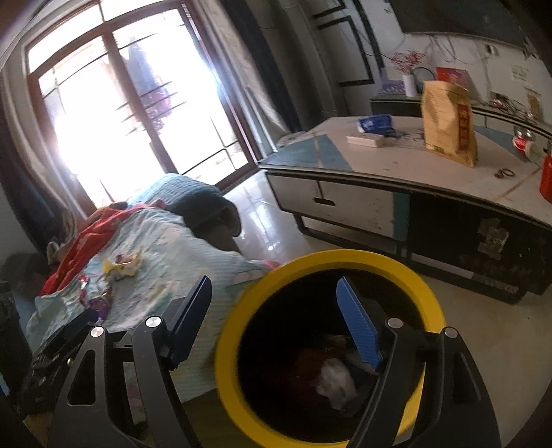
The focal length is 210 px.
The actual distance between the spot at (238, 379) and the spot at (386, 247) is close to 0.80 m.
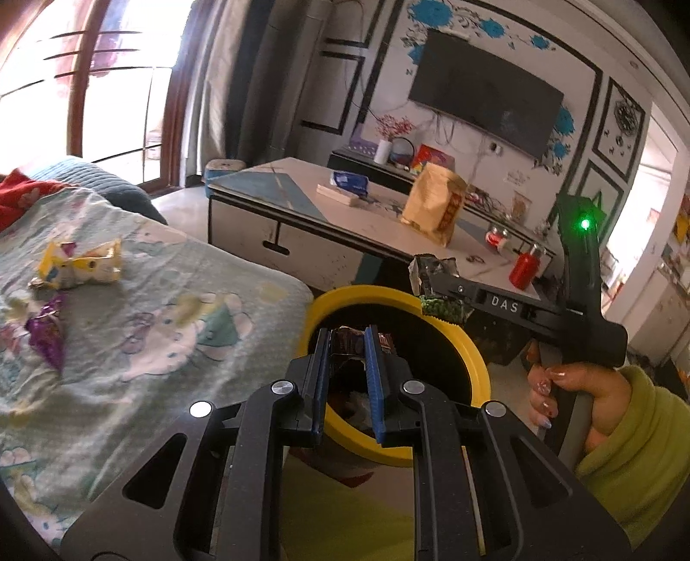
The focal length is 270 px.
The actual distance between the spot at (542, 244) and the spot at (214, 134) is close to 2.64 m.
